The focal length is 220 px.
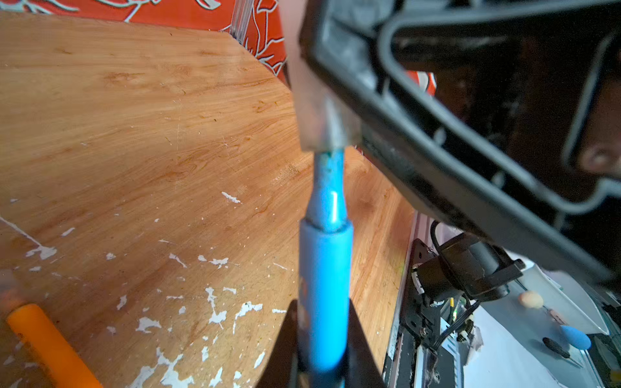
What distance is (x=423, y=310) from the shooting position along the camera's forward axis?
0.358 meters

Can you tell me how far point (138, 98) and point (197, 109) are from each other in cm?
8.2

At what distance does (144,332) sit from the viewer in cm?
19.3

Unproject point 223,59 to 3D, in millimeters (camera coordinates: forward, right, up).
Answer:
(535, -228, 293)

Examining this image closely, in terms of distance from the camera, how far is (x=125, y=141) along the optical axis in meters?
0.288

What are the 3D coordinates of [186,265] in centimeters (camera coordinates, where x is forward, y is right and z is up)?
(23.9, -14.2, -8.1)

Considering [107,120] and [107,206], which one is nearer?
[107,206]

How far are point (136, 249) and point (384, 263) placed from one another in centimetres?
36.0

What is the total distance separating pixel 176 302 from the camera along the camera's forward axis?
21.6 cm

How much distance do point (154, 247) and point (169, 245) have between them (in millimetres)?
14

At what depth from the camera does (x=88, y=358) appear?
170 millimetres

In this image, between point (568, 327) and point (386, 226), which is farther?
point (568, 327)

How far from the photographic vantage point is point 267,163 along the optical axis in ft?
1.302

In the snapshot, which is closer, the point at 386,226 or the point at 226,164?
the point at 226,164

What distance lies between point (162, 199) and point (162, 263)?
0.077 m

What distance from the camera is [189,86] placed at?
41.6cm

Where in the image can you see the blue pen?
[325, 268]

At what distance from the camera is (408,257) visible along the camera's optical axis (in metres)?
0.437
